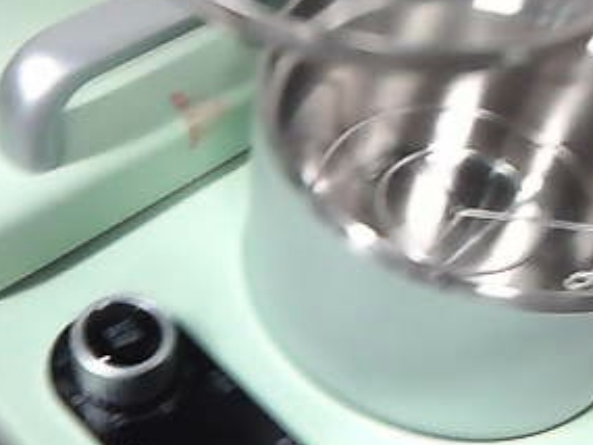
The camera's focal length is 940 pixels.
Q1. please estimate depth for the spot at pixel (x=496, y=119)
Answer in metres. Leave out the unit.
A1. 0.360

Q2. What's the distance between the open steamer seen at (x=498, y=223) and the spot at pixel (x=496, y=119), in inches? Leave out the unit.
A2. 1.6

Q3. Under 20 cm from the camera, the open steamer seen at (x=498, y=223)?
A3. no

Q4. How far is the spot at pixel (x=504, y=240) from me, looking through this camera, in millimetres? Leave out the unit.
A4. 352

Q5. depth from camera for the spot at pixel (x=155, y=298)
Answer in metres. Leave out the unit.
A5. 0.341

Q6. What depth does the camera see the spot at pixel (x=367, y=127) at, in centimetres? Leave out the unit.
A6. 35.5

